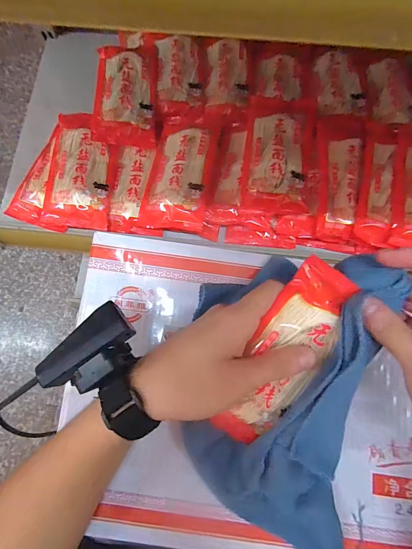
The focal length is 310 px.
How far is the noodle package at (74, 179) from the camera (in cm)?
39.0
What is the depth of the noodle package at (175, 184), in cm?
38.4
